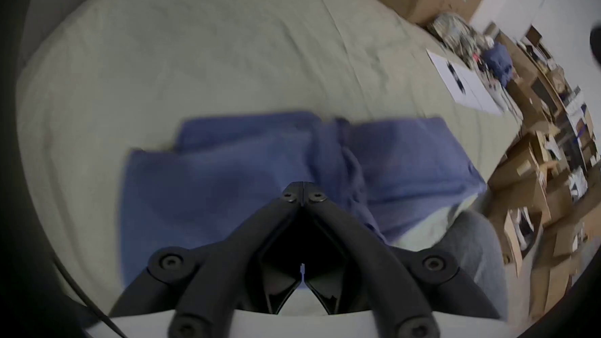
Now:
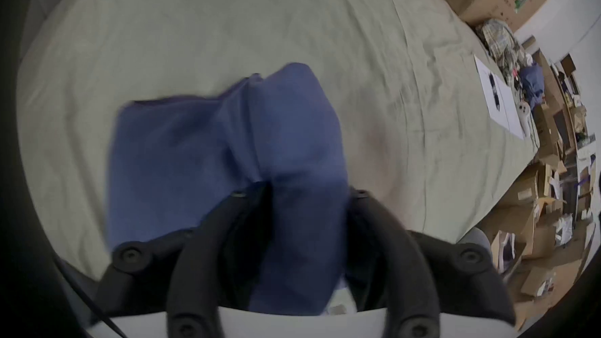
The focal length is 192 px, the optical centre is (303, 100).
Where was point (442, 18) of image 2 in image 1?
[387, 25]
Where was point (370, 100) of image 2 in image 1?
[309, 106]
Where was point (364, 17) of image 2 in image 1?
[302, 36]
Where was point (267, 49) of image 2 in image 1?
[208, 76]
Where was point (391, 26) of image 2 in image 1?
[330, 40]
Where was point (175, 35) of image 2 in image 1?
[133, 74]
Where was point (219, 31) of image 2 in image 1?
[168, 67]
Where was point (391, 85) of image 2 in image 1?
[330, 90]
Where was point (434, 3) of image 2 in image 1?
[379, 13]
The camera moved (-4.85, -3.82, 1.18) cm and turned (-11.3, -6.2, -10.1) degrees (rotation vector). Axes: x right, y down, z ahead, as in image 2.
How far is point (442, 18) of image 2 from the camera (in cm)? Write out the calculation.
Match in image 1: (387, 25)
Lens distortion: too large to triangulate
Depth by eye ≈ 45.1 cm
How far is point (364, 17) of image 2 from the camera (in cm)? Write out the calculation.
Match in image 1: (302, 36)
Lens distortion: too large to triangulate
Depth by eye ≈ 32.2 cm
